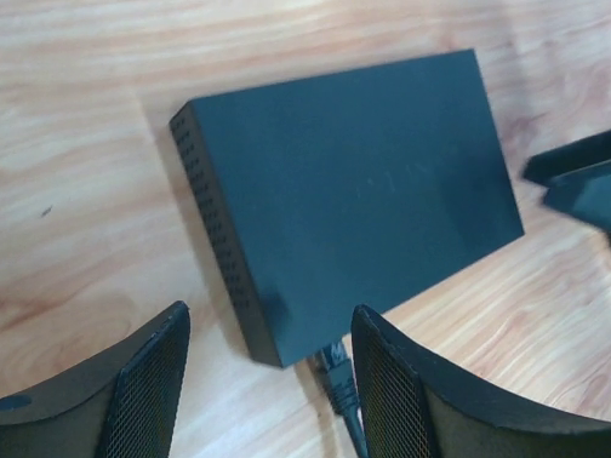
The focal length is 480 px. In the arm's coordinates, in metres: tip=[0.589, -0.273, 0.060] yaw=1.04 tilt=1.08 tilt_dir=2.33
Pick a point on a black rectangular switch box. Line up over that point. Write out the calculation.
Black rectangular switch box: pixel (349, 188)
Where the gripper would land: (221, 321)
Gap right in the picture ≈ 0.042 m
Gap up in the picture ≈ 0.053 m
Picture right, in the arm's axes = (cos(yaw), sin(yaw)) = (cos(1.04), sin(1.04)) = (0.506, 0.862)
Picture up, in the arm's axes = (-sin(yaw), cos(yaw)) = (-0.862, 0.506)
Move = gap right × picture right + gap up × picture up = 0.042 × (0.506, 0.862) + 0.053 × (-0.862, 0.506) = (-0.024, 0.063) m
Goal = tip + move = (0.589, -0.273) + (-0.024, 0.063) = (0.565, -0.210) m
Length of the move = √((-0.024)² + 0.063²) = 0.067 m
Lined up before moving (within 0.02 m)? 0.067 ≥ 0.02, so no
